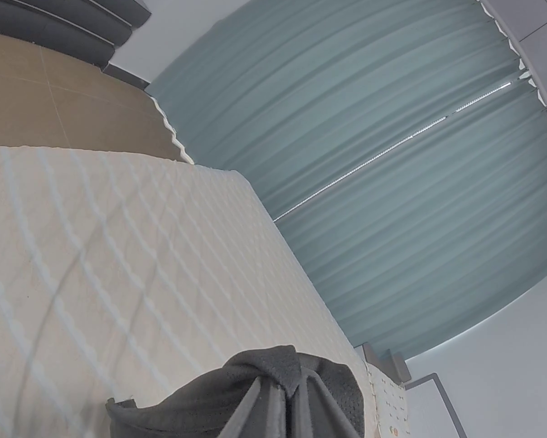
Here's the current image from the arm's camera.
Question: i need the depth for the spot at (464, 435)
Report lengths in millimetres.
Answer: Approx. 752 millimetres

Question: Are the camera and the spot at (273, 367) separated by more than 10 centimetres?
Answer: No

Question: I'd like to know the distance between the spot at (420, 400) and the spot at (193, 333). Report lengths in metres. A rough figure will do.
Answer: Approx. 1.77 metres

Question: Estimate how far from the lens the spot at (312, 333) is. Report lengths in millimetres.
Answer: Approx. 985 millimetres

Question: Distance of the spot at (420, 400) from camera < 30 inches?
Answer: No

